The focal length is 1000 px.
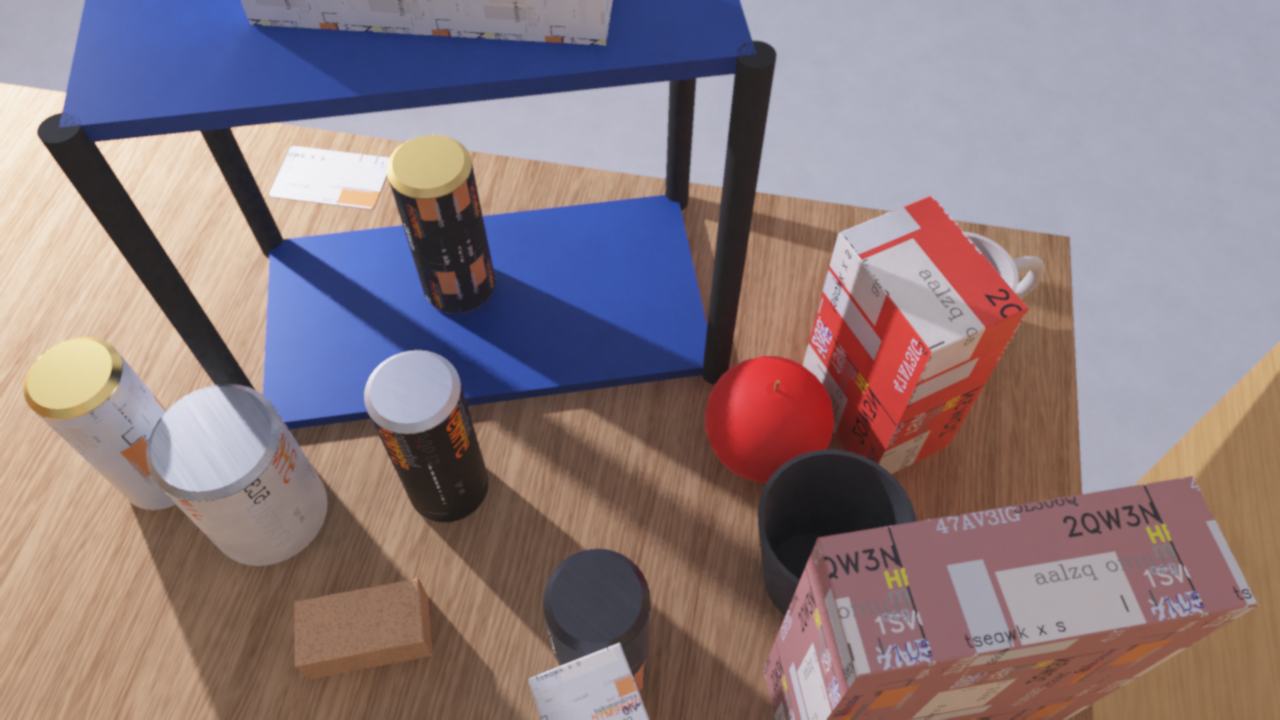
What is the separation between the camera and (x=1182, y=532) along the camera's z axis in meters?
0.42

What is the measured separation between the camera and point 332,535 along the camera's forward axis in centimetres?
64.9

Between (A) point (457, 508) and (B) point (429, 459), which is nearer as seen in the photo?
(B) point (429, 459)

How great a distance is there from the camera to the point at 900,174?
195.7cm

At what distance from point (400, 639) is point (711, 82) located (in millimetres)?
1703

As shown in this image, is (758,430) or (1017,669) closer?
(1017,669)

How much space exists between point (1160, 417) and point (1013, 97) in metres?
0.76

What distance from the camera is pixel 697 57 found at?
0.47 metres

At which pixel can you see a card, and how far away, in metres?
(331,177), 0.808 metres

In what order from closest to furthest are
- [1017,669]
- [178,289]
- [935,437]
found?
[1017,669] < [178,289] < [935,437]

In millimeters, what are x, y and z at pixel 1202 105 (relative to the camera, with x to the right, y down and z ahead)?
(1155, -523, 2058)

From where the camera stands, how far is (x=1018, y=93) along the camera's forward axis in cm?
207.4

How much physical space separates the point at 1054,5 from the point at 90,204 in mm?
2223

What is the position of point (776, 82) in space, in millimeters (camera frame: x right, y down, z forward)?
(285, -578, 2089)

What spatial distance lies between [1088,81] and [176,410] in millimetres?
2033

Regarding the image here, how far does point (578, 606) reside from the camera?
48.8cm

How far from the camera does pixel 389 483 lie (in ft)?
2.19

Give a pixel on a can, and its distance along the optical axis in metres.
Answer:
[100, 413], 0.555 metres

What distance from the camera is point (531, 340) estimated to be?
0.71 meters
